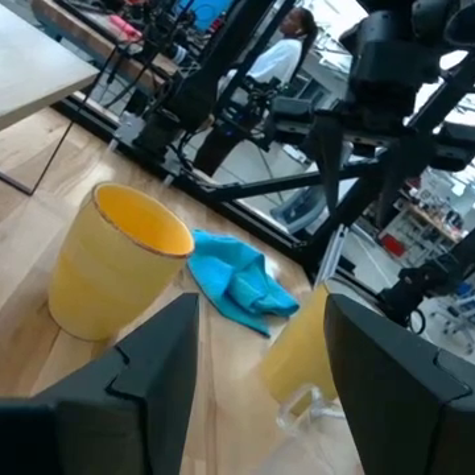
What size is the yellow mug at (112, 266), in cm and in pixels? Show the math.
True size: about 12.4 cm
Endpoints: (69, 333), (155, 200)
Size in pixels = sqrt((155 - 69)^2 + (333 - 200)^2) = 158 px
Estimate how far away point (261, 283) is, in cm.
57.2
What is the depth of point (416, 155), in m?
0.385
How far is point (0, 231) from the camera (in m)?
0.380
